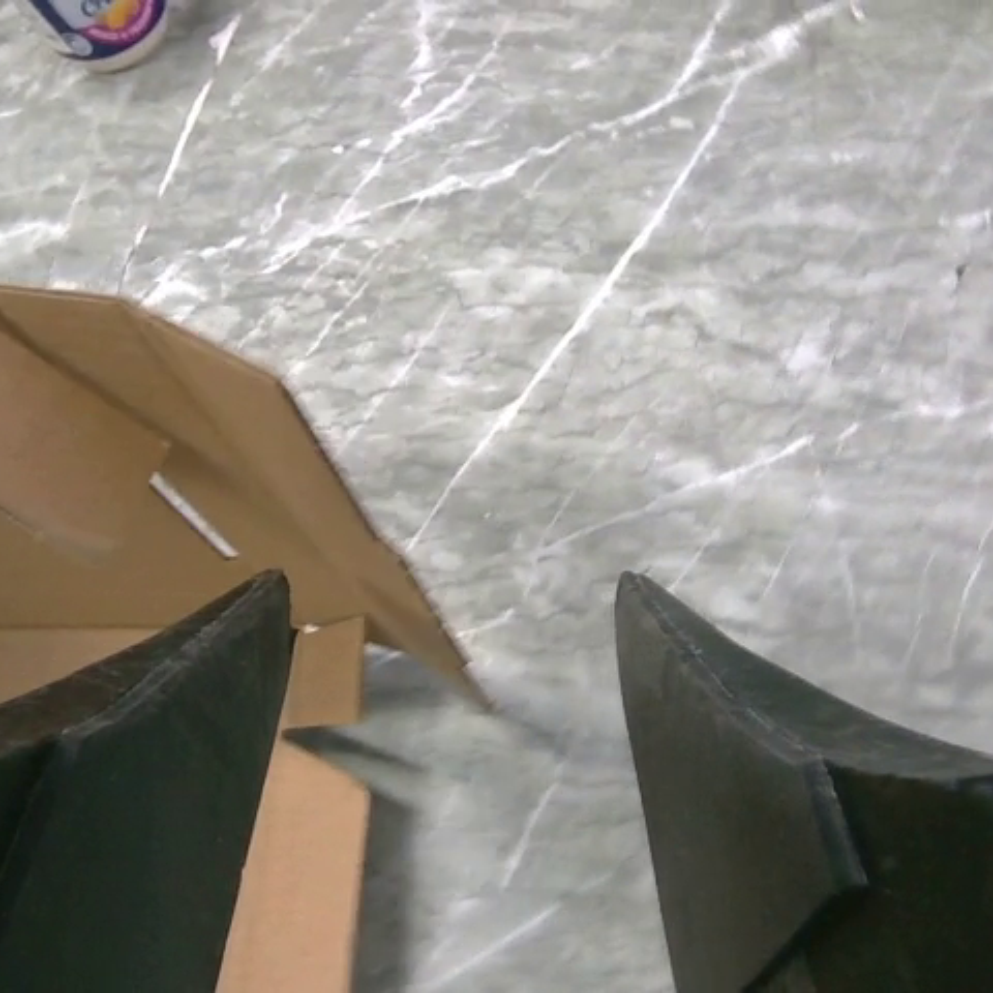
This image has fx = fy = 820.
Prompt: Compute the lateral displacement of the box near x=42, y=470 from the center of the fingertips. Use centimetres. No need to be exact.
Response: 6 cm left or so.

